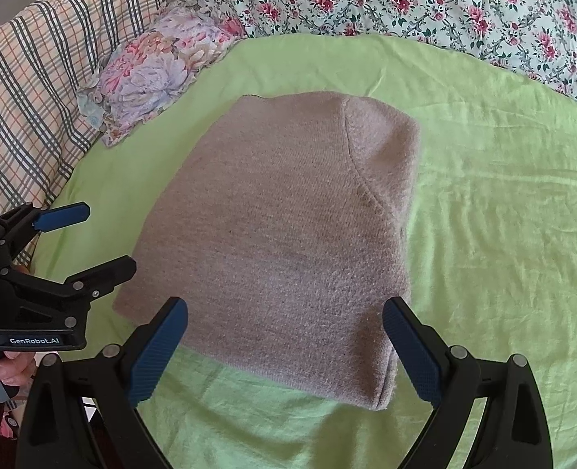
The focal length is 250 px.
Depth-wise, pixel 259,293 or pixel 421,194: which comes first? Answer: Pixel 259,293.
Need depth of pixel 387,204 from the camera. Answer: 0.165 m.
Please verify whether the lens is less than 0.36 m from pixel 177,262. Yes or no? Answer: Yes.
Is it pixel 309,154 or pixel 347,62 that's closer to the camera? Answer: Pixel 309,154.
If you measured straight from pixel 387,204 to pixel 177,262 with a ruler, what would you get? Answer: 0.162 m.
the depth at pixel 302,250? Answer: 0.164 m.
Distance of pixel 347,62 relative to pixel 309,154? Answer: 0.275 m.
